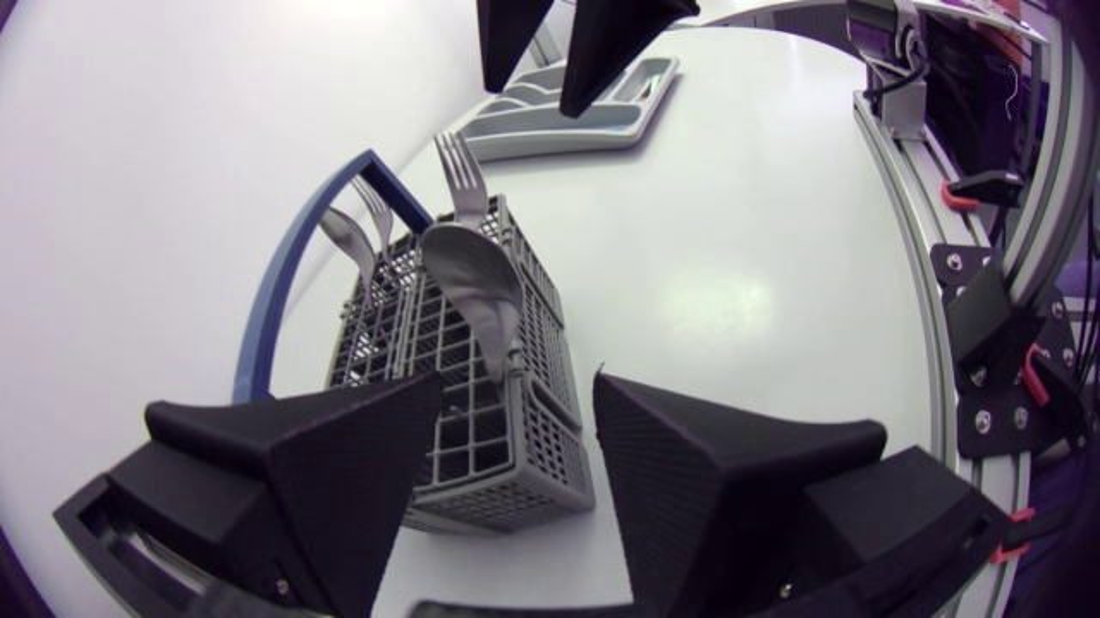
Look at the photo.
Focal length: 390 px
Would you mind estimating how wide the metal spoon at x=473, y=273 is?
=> 1.2 in
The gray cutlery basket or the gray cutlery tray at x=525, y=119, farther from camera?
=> The gray cutlery tray
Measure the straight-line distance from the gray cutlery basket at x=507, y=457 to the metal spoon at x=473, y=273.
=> 3.3 in
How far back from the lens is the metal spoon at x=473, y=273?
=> 6.4 in
